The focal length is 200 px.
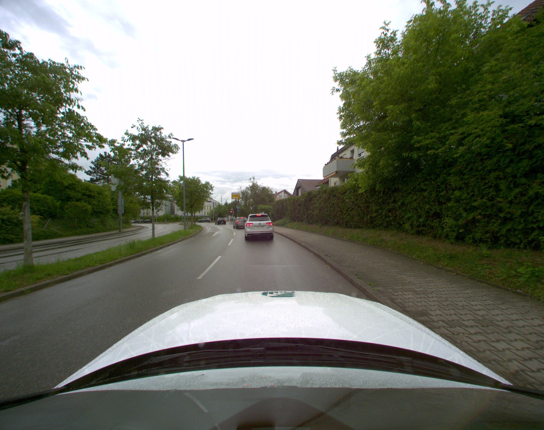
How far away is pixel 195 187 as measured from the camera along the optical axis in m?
21.5

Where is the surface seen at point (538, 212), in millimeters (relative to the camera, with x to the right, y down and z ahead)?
(4938, -22, 3824)

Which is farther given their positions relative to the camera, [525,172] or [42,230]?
[42,230]

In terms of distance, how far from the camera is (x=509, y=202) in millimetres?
4193

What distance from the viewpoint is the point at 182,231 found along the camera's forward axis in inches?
677

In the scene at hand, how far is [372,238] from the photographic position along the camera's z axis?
8.58 metres

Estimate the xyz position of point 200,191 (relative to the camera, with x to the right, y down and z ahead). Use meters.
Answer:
(-8.07, -2.39, 21.79)

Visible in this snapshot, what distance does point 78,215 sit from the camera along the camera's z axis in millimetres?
19886

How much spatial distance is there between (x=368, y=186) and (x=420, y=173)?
7.85ft

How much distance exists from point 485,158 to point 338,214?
7682 millimetres

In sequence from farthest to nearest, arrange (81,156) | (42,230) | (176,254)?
(42,230) > (176,254) > (81,156)

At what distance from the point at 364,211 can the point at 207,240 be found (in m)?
9.80

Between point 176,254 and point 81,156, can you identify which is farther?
point 176,254

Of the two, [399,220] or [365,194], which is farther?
[365,194]

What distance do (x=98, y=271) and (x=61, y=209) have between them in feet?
74.0

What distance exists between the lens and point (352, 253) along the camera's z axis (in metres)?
7.11

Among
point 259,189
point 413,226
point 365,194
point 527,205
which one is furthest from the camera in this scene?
point 259,189

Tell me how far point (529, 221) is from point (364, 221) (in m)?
6.05

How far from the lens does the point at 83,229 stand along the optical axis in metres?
20.5

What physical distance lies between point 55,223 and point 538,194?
99.5ft

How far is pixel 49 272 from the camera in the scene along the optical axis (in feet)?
17.4

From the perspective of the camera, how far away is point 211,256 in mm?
7861

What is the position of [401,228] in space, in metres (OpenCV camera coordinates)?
(4.89, 0.57, 7.94)
